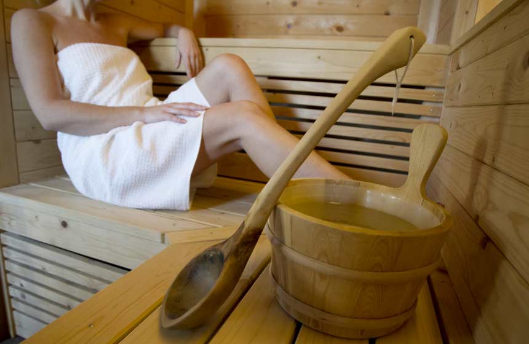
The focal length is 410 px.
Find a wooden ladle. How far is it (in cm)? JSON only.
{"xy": [240, 246], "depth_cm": 44.2}
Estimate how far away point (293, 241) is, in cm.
41.9
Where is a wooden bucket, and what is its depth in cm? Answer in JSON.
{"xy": [359, 255], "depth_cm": 38.9}
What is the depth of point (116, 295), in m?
0.495
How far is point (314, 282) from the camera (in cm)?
42.0
